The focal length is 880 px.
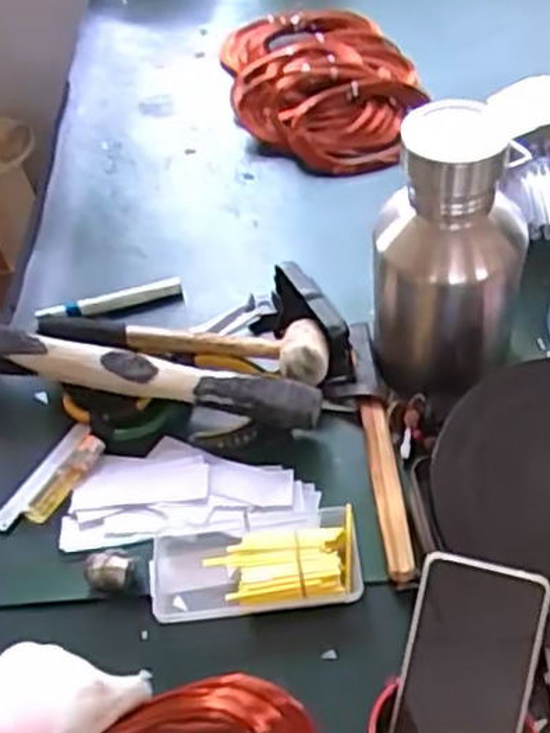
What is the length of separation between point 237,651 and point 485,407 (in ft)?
0.847

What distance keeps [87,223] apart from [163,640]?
19.95 inches

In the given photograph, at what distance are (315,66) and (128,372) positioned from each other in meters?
0.528

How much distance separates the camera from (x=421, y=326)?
721mm

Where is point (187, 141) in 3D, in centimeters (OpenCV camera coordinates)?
(-10.4, -26.8, 105.6)

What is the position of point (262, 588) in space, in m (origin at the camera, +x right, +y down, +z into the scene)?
(-0.009, 0.162, 0.639)

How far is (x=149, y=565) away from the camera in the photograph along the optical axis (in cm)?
68.5

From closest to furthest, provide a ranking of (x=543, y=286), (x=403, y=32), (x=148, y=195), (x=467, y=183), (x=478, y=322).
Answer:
1. (x=467, y=183)
2. (x=478, y=322)
3. (x=543, y=286)
4. (x=148, y=195)
5. (x=403, y=32)

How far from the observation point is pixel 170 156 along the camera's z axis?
1.042 metres

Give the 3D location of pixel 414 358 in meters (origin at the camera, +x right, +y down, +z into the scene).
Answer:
(0.120, -0.007, 0.750)

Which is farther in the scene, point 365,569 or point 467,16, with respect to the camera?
point 467,16

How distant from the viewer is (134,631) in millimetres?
661

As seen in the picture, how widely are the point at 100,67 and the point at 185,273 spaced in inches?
15.89

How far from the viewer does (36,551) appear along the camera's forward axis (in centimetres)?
71.0

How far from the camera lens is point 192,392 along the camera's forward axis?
0.740 metres

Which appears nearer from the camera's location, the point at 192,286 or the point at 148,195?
the point at 192,286

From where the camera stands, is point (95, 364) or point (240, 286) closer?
point (95, 364)

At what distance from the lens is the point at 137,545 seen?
0.702 m

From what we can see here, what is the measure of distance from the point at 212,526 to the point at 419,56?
1.062 metres

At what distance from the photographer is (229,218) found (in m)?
0.966

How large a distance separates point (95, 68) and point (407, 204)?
0.622m

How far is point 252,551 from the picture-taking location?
2.197 ft

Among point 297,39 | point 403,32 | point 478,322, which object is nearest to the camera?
point 478,322
